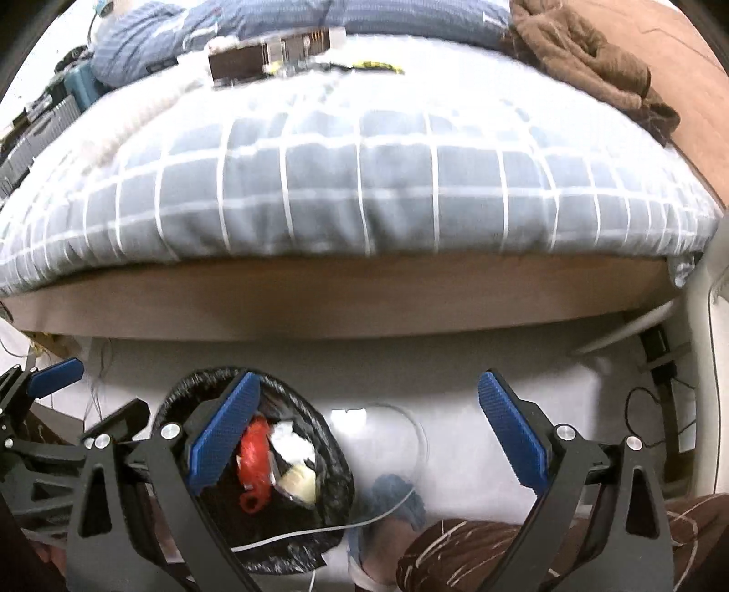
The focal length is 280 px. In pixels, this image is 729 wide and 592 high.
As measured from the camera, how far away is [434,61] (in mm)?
287

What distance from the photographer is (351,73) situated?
23.1 cm

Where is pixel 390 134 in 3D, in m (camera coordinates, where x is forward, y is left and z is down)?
(0.157, -0.013, -0.103)

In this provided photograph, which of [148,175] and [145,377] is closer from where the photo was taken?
[148,175]

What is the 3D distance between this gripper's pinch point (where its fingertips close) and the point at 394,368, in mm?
471

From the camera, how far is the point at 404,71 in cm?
24.2

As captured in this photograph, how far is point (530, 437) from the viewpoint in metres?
0.07

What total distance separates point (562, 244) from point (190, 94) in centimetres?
43.2

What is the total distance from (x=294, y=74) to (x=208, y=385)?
1.275 ft

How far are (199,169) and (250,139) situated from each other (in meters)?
0.04

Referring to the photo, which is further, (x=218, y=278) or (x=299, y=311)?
(x=299, y=311)

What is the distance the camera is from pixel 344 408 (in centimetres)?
53.9

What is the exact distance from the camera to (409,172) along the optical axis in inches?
6.19

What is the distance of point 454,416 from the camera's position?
21.09 inches

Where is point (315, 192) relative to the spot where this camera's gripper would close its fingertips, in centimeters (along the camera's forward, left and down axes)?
(2.6, 3.4, -9.8)

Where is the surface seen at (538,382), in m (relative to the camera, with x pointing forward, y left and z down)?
(0.569, -0.405, 0.205)

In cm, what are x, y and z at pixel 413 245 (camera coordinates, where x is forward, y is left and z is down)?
(18.2, -2.8, -3.4)

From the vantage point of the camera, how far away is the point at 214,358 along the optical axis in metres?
0.57

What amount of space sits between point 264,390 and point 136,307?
202mm

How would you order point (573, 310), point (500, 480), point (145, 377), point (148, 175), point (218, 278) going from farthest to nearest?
point (145, 377) → point (500, 480) → point (573, 310) → point (218, 278) → point (148, 175)

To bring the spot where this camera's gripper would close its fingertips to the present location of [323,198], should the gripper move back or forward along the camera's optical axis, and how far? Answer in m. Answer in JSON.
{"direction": "forward", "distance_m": 0.028}

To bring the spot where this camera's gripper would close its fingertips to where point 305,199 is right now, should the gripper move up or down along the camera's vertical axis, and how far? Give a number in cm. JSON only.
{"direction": "up", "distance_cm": 9.5}

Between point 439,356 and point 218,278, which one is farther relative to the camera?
point 439,356

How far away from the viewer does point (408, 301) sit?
28.6cm

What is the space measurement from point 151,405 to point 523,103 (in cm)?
88.9

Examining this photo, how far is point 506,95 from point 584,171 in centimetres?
13.4

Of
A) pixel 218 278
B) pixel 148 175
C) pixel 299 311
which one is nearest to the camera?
pixel 148 175
